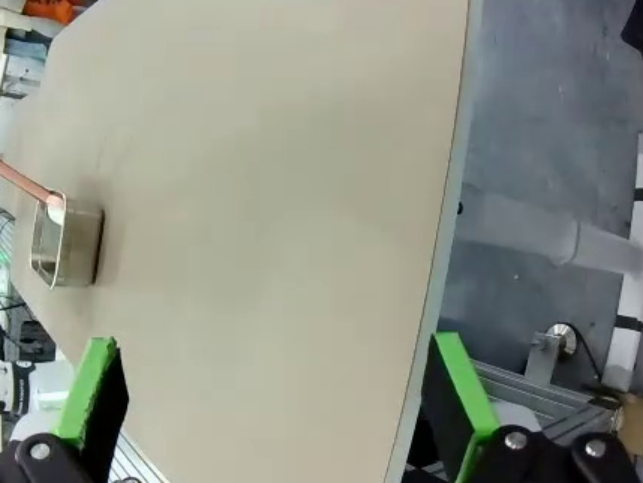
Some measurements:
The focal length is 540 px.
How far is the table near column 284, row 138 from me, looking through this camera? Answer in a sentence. From where the picture was taken, the table near column 284, row 138 is about 39.3 cm away.
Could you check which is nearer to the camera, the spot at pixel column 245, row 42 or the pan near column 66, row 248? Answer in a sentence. Between the spot at pixel column 245, row 42 and the pan near column 66, row 248, the lens is nearest to the spot at pixel column 245, row 42.
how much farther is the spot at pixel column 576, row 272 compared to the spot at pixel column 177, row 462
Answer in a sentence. The spot at pixel column 576, row 272 is more remote from the camera than the spot at pixel column 177, row 462 by 59.7 cm.
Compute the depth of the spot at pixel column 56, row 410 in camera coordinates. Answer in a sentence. From where the picture was taken, the spot at pixel column 56, row 410 is about 99.9 cm away.
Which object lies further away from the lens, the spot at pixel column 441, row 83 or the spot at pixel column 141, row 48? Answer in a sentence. Between the spot at pixel column 441, row 83 and the spot at pixel column 141, row 48, the object deeper in the scene is the spot at pixel column 141, row 48.
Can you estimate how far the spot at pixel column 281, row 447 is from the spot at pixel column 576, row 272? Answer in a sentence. A straight line from the spot at pixel column 576, row 272 to the spot at pixel column 281, row 447 would be 90.1 cm long.
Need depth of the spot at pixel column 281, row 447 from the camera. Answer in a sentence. The camera is separated from the spot at pixel column 281, row 447 by 36.0 cm.
